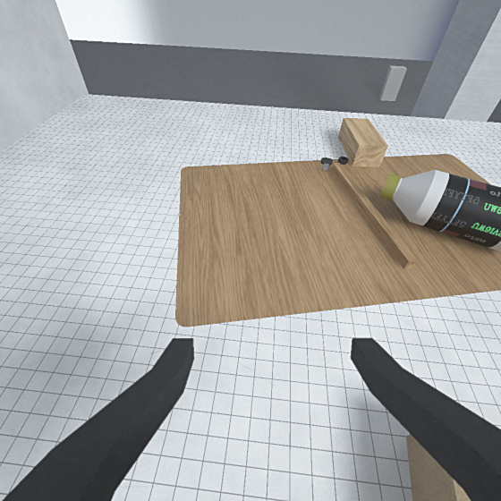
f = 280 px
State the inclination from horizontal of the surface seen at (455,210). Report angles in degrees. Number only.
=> 68
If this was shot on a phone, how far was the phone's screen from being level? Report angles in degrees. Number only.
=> 44
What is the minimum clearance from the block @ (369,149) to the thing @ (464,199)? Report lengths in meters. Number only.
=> 0.085
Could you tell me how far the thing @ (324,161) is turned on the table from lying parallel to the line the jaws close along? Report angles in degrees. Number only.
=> 72
